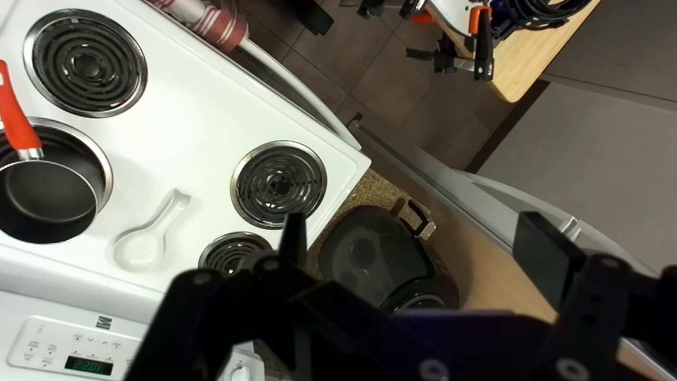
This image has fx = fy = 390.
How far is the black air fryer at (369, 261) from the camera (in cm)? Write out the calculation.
Actual size ≈ 32.4 cm
Opposite edges: (320, 267), (437, 254)
Size in pixels = sqrt((437 - 320)^2 + (267 - 254)^2) = 118 px
Distance = focal length * actual size / size in pixels = 390 * 32.4 / 118 = 107.1 cm
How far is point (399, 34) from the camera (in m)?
1.968
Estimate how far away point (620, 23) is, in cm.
199.1
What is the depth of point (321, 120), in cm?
104.5
